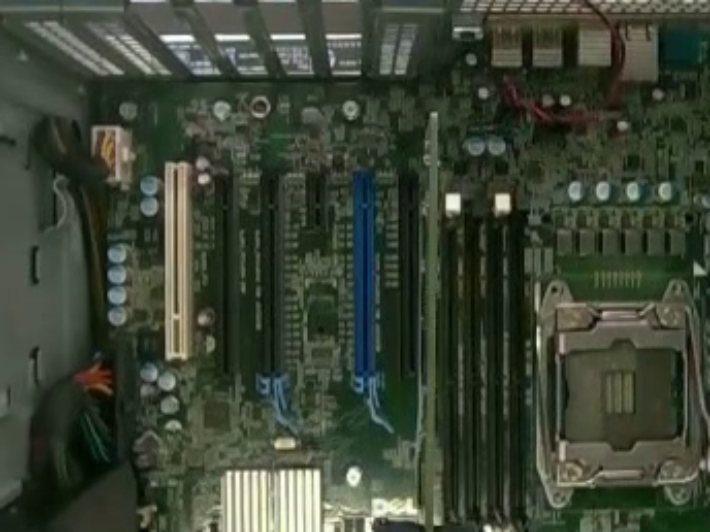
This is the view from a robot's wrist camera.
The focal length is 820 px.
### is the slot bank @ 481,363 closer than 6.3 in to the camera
No

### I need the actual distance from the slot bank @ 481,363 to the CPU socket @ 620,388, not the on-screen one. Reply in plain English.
A string stretched from the slot bank @ 481,363 to the CPU socket @ 620,388 would measure 2.5 in.

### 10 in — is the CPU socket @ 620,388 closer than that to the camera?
No

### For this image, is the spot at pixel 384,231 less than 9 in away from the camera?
No

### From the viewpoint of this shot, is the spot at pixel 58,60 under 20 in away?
Yes

